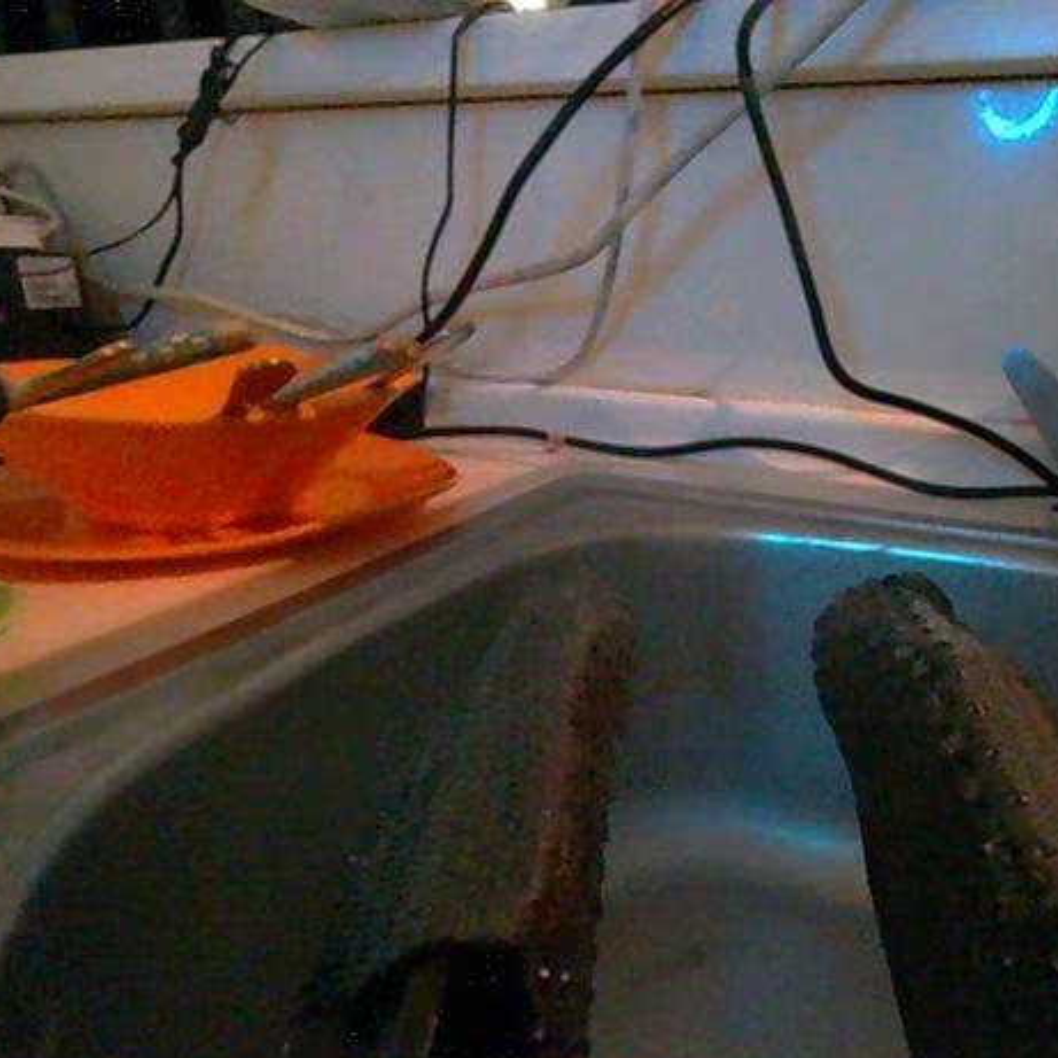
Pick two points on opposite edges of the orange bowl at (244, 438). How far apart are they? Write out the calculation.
Actual size ≈ 13.2 cm
Edge pixels: (55, 489), (394, 398)
Size in pixels = √((394 − 55)² + (489 − 398)²) = 351 px
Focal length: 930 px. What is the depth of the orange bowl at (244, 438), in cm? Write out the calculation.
Depth = focal length × actual size ÷ size in pixels = 930 × 13.2 ÷ 351 = 35.0 cm
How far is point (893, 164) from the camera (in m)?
0.437
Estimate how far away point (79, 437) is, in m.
0.327
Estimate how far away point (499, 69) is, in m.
0.493
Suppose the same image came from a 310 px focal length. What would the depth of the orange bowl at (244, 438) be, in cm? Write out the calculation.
Depth = focal length × actual size ÷ size in pixels = 310 × 13.2 ÷ 351 = 11.7 cm
